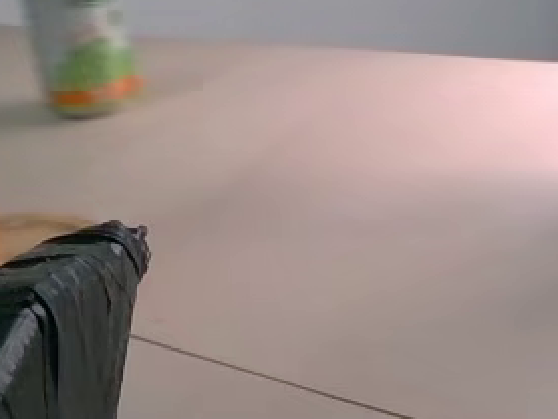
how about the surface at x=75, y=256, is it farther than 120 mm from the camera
no

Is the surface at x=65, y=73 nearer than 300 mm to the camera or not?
no

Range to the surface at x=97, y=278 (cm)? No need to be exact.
about 9 cm

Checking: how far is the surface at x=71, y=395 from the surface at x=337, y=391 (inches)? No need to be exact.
about 8 in

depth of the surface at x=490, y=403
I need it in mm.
about 260 mm

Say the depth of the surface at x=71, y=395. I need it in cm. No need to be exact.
about 8 cm

